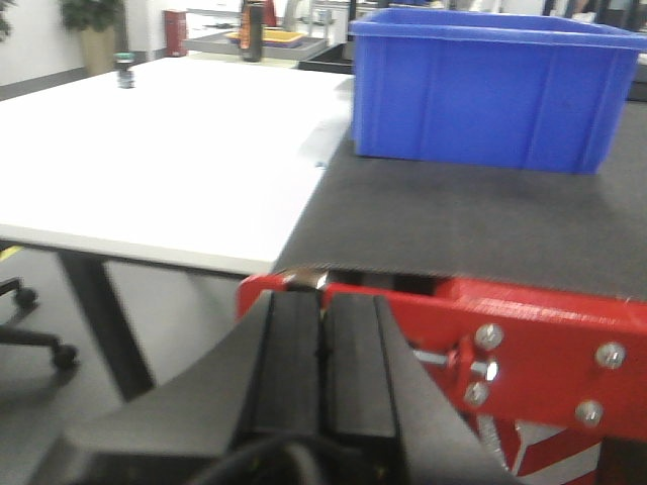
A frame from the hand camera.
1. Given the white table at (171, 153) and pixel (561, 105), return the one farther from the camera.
white table at (171, 153)
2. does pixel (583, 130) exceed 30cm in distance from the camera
Yes
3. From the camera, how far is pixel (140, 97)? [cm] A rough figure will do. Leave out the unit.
109
